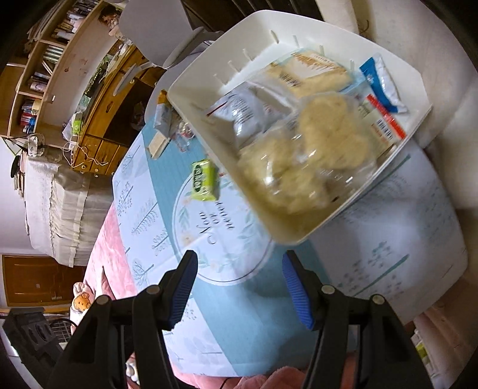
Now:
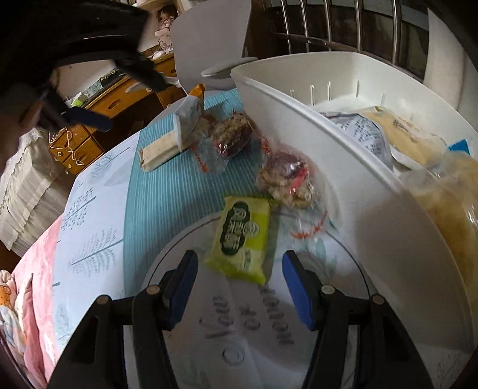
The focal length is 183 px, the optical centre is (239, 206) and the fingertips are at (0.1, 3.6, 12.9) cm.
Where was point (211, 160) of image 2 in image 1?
[183, 144]
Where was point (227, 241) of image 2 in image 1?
[196, 185]
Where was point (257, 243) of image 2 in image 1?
[207, 182]
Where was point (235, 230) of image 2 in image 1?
[198, 179]
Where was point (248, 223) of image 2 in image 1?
[202, 174]
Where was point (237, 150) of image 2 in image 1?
[193, 134]
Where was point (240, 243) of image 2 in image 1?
[201, 184]
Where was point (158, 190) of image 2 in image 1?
[165, 169]
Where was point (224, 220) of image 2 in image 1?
[193, 176]
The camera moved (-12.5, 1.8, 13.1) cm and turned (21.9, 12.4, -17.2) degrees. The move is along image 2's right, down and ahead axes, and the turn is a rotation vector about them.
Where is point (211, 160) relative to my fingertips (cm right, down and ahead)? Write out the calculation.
Same point in image 1: (183, 144)
Lens distortion: small
With the camera's turn undone = (183, 144) rotated by (-21.9, -12.4, 17.2) degrees = (153, 194)
Parallax in x = 153 - 211 = -58 px
Pixels from centre = 153 - 239 = -86 px
Depth = (focal length * move right - pixels from centre * move ahead) / parallax = (183 * (-12.5) - (-86) * 13.1) / (-58) = (-2287.5 - (-1126.6)) / (-58) = -1160.9 / (-58) = 20.0 cm
Right of the camera ≈ -3.2 cm
Down from the camera ≈ -5.1 cm
From the fingertips = (right, down, depth) - fingertips = (-3.2, -5.1, 20.0) - (0.1, 3.6, 12.9) = (-3.3, -8.7, 7.1) cm
If I closed now, would that point be between the fingertips? no
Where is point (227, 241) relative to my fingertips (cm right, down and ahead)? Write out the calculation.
Same point in image 1: (196, 185)
Lens distortion: small
With the camera's turn undone = (196, 185) rotated by (-21.9, -12.4, 17.2) degrees = (148, 237)
Parallax in x = 148 - 227 = -79 px
Pixels from centre = 148 - 239 = -91 px
Depth = (focal length * move right - pixels from centre * move ahead) / parallax = (183 * (-12.5) - (-91) * 13.1) / (-79) = (-2287.5 - (-1192.1)) / (-79) = -1095.4 / (-79) = 13.9 cm
Right of the camera = (x - centre x) * depth / focal length = (227 - 239) * 13.9 / 183 = -0.9 cm
Down from the camera = (y - centre y) * depth / focal length = (241 - 206) * 13.9 / 183 = 2.7 cm
From the fingertips = (right, down, depth) - fingertips = (-0.9, 2.7, 13.9) - (0.1, 3.6, 12.9) = (-1.0, -0.9, 1.0) cm
If I closed now, would that point be between the fingertips? maybe
